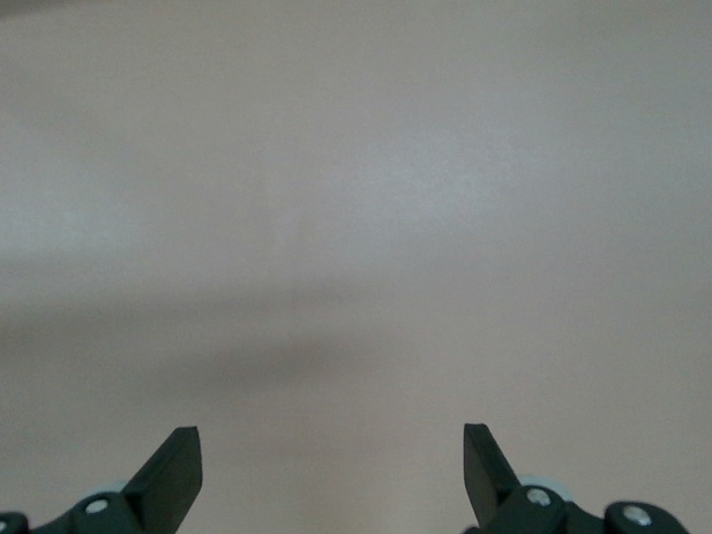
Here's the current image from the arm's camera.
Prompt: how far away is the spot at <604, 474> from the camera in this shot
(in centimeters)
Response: I'd say 64.5 cm.

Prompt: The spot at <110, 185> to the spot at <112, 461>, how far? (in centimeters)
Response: 40.9 cm

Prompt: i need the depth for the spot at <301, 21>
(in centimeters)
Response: Roughly 60.0 cm from the viewpoint.

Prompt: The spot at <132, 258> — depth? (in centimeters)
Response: It's 63.6 cm away.

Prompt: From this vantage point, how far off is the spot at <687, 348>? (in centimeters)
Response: Maybe 62.5 cm.

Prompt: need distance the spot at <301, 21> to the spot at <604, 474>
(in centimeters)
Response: Roughly 77.5 cm.

